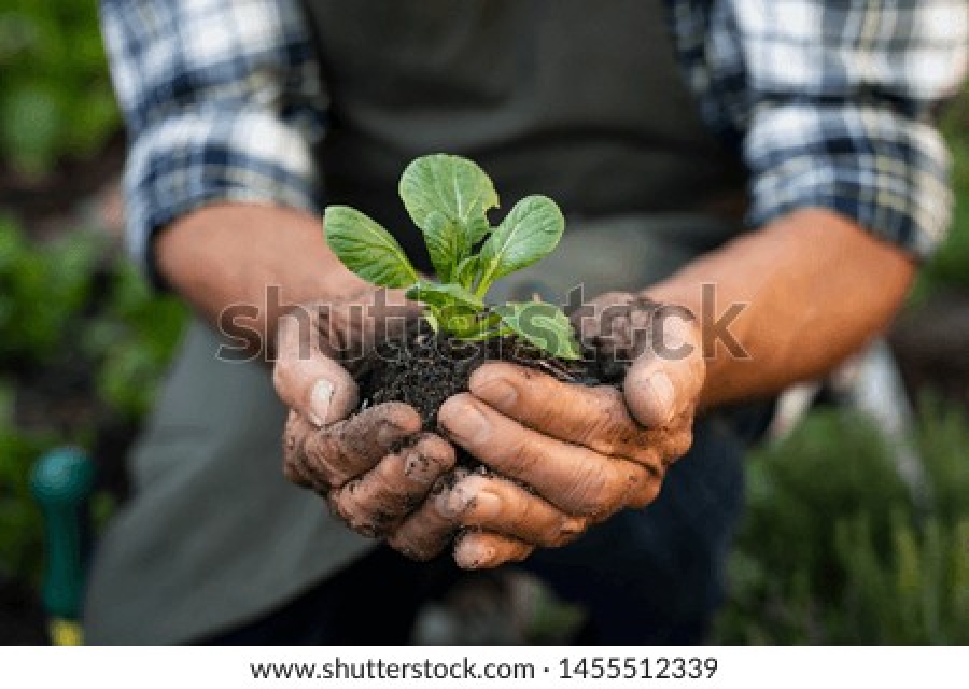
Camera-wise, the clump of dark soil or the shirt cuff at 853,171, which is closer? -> The clump of dark soil.
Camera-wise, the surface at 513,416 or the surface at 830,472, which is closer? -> The surface at 513,416.
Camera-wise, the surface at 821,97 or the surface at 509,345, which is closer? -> The surface at 509,345.
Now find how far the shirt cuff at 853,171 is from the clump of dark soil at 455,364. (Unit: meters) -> 0.290 m.
